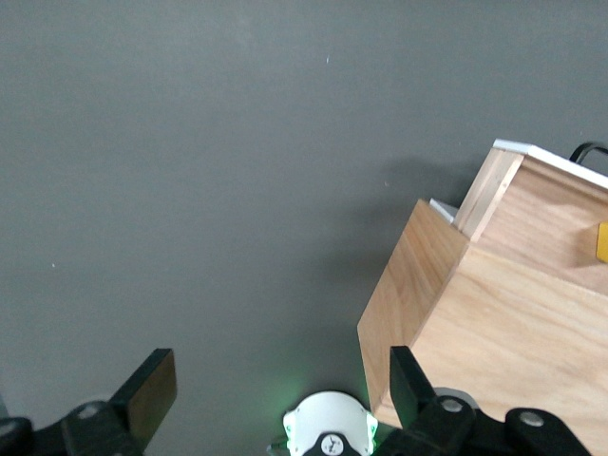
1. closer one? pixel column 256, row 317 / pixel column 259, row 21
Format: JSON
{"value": "pixel column 259, row 21"}
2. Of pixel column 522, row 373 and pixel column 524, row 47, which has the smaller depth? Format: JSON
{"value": "pixel column 522, row 373"}
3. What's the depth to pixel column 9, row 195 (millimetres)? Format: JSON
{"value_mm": 603}
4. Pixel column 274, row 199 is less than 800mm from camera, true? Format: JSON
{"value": true}
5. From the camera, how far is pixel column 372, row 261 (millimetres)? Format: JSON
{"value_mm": 625}
